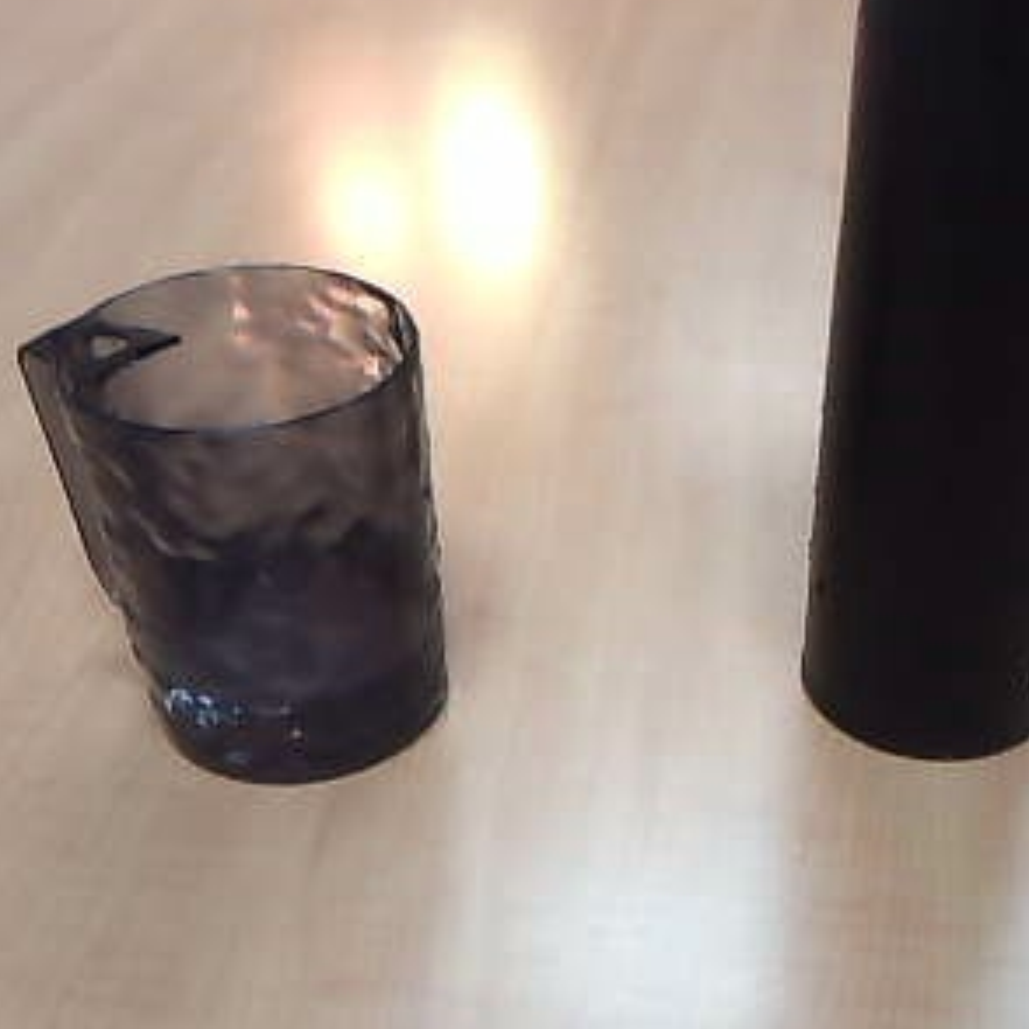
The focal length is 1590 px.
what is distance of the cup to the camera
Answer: 32.6cm
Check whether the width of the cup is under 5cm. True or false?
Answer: false
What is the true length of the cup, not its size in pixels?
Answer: 11.9cm
